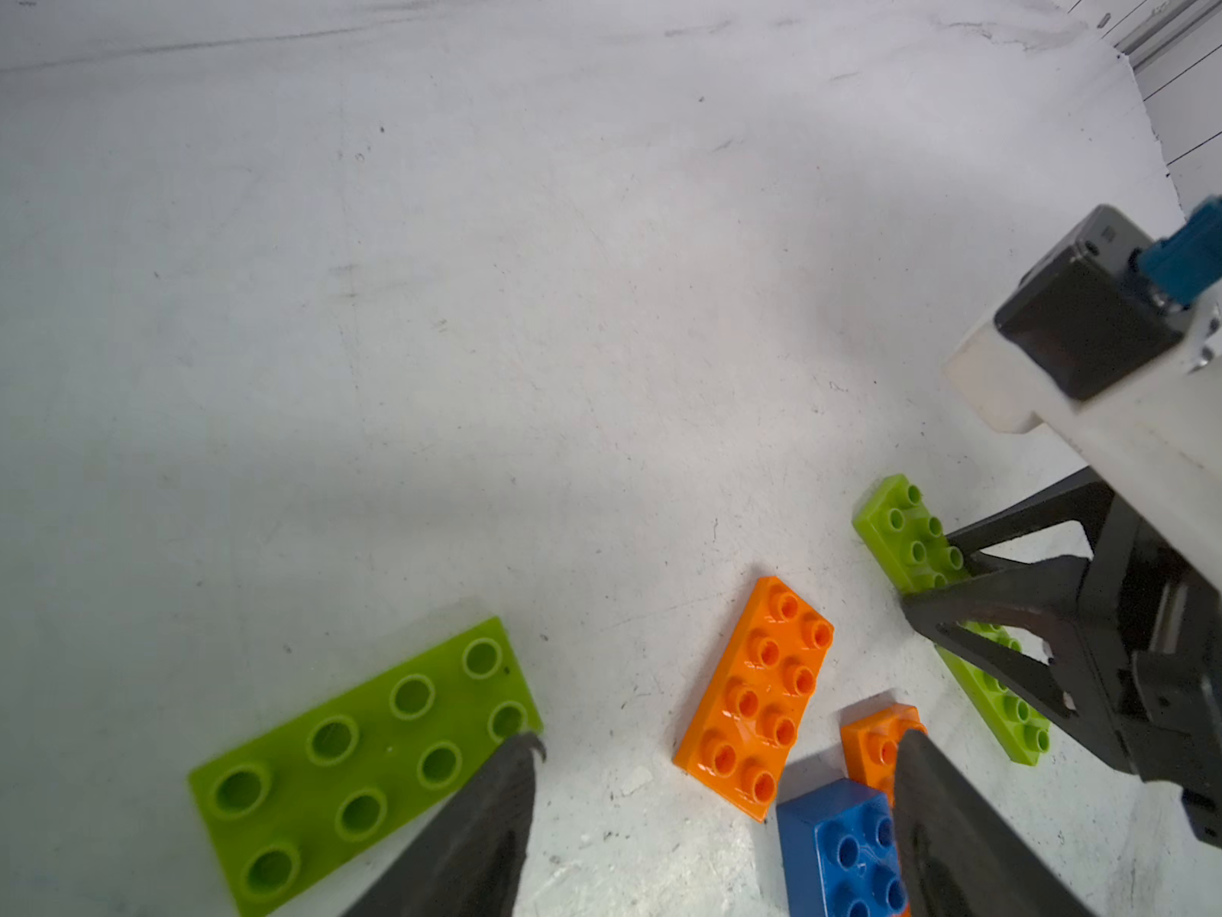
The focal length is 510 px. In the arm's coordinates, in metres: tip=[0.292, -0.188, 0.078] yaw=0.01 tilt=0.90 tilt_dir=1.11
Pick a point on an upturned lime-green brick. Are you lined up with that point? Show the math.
Upturned lime-green brick: at (366, 762)
Going straight down, the gripper lands at: (580, 708)
Offset right in the image ≈ -0.051 m
Offset up in the image ≈ -0.006 m
Image right, in the arm's axes = (cos(yaw), sin(yaw)) = (cos(0.01), sin(0.01)) = (1.000, 0.010)
Image up, in the arm's axes = (-sin(yaw), cos(yaw)) = (-0.010, 1.000)
Move = offset right * image right + offset up * image up = -0.051 * (1.000, 0.010) + (-0.006) * (-0.010, 1.000) = (-0.051, -0.007) m
Goal = tip + move = (0.292, -0.188) + (-0.051, -0.007) = (0.241, -0.195) m
Distance to move = sqrt((-0.051)^2 + (-0.007)^2) = 0.051 m
Lined up (within 0.02 m)? 0.051 >= 0.02, so no
